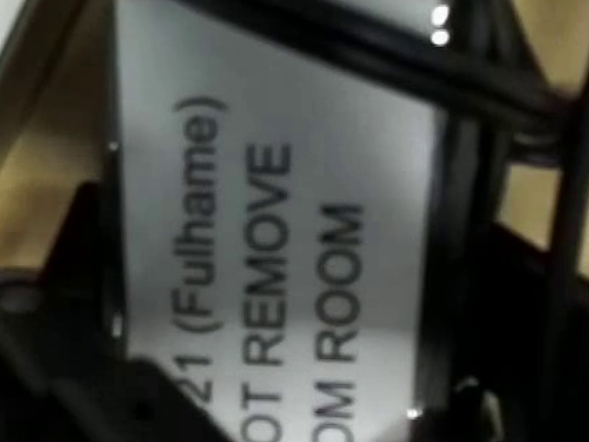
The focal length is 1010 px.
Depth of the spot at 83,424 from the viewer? 3.8 inches.
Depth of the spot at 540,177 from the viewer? 7.7 inches.
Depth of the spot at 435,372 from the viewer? 6.0 inches.
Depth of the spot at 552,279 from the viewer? 5.4 inches.
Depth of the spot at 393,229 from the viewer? 5.7 inches.
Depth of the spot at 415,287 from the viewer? 5.8 inches.
